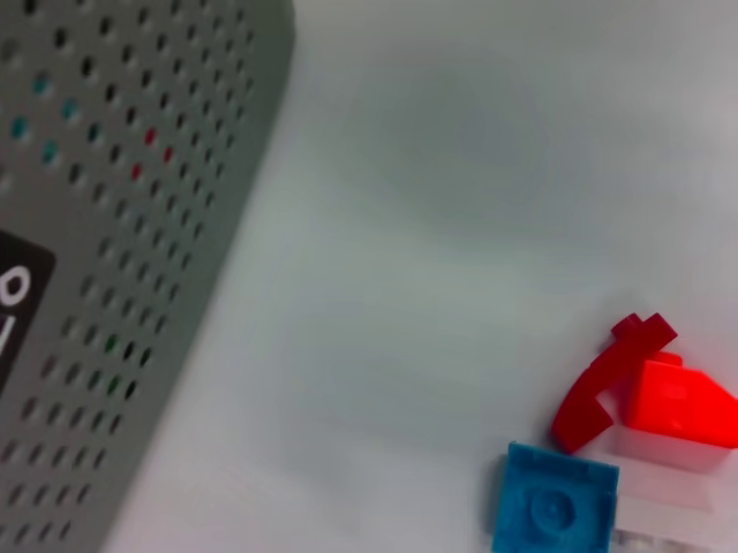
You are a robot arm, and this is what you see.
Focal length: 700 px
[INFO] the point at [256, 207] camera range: 26 centimetres
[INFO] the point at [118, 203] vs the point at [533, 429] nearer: the point at [118, 203]
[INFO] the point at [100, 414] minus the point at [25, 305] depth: 4 centimetres
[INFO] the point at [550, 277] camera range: 23 centimetres
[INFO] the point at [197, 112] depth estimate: 20 centimetres
